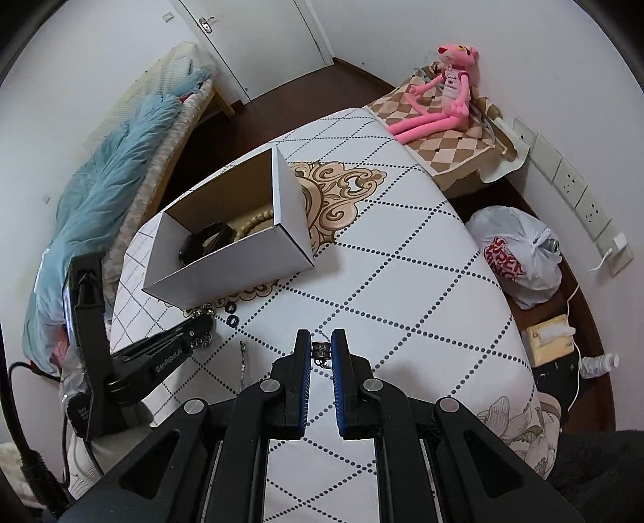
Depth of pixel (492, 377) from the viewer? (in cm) 13.8
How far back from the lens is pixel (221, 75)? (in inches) 60.9
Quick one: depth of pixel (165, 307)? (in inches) 11.9
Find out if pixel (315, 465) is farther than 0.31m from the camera no
